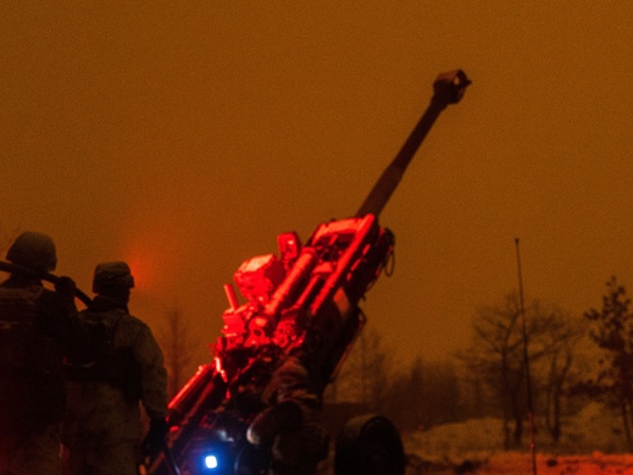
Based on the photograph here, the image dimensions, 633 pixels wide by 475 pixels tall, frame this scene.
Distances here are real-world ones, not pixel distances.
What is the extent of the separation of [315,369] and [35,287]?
3263 mm

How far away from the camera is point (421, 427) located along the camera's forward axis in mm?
45627

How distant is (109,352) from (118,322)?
0.22 metres

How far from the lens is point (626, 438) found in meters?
40.5

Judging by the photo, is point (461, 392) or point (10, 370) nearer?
point (10, 370)

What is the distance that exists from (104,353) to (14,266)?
806 mm

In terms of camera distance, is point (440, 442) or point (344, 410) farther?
point (440, 442)

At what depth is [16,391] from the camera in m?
5.12

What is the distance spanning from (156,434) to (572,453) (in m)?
28.4

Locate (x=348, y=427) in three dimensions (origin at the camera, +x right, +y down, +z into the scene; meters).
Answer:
(0.30, 1.79, 8.09)

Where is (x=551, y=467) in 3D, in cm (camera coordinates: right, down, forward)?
(579, 564, 2093)

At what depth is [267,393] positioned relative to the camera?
24.3 feet

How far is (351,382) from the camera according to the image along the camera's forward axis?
43925 mm

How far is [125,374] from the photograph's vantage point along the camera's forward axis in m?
5.84

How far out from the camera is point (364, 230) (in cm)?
892

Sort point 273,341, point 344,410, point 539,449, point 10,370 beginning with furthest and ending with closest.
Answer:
1. point 539,449
2. point 344,410
3. point 273,341
4. point 10,370

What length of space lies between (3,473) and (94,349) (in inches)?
39.0

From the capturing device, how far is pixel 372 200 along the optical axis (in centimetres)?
947

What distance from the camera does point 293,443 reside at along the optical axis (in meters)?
6.98

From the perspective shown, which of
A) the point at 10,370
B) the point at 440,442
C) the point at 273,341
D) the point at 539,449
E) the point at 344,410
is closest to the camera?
the point at 10,370

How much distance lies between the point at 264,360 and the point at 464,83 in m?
4.74

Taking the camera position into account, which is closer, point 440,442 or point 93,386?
point 93,386

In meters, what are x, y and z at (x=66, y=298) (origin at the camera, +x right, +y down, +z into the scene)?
(-1.59, 0.39, 5.62)
